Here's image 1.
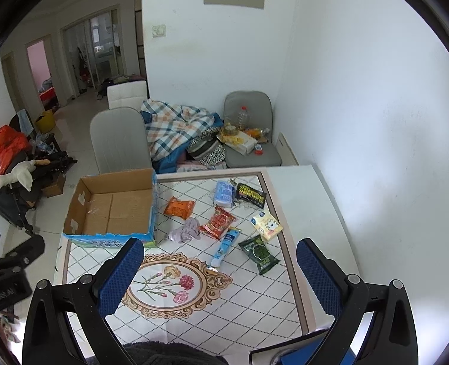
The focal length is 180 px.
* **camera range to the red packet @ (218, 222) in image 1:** 58.4 cm
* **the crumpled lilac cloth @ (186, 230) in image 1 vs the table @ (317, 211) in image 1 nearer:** The crumpled lilac cloth
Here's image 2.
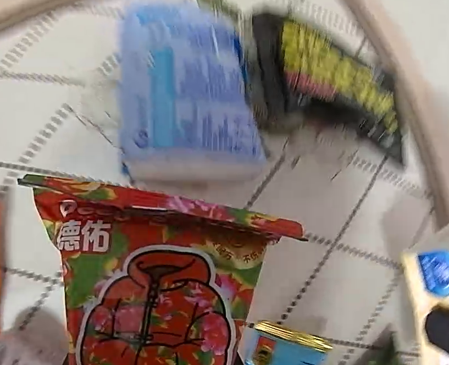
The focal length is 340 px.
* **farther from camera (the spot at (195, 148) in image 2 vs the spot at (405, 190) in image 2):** The spot at (405, 190) in image 2
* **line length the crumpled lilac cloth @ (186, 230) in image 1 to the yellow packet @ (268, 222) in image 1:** 26.1 cm
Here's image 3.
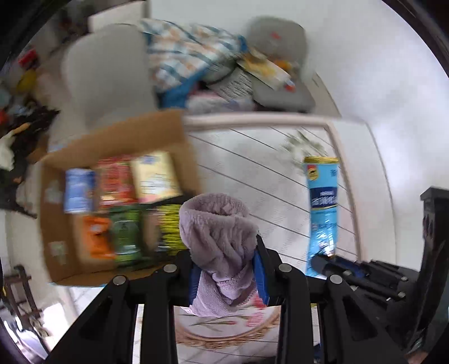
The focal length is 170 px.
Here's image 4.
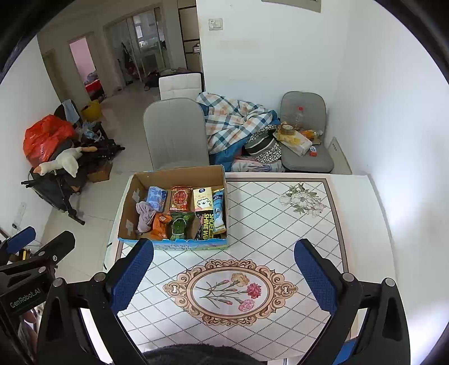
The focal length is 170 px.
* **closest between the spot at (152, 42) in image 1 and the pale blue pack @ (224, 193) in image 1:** The pale blue pack @ (224, 193) in image 1
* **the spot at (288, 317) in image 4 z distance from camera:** 37.9 cm
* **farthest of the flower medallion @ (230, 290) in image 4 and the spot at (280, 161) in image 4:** The spot at (280, 161) in image 4
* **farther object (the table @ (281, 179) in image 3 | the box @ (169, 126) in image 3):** The table
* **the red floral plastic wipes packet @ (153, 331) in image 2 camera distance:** 8.6 cm
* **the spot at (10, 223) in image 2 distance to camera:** 13.6 cm
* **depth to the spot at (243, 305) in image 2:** 9.6 cm
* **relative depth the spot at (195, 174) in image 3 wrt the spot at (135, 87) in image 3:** -27.3 cm
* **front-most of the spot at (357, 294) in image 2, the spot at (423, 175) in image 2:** The spot at (357, 294) in image 2
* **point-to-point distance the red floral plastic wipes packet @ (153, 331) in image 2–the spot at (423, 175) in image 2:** 19.9 cm
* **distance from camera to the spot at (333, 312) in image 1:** 5.9 cm
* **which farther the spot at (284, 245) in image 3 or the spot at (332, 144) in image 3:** The spot at (332, 144) in image 3
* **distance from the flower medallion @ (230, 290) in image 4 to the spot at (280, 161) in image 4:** 94.6 cm
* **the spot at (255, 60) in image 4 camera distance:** 89.2 cm
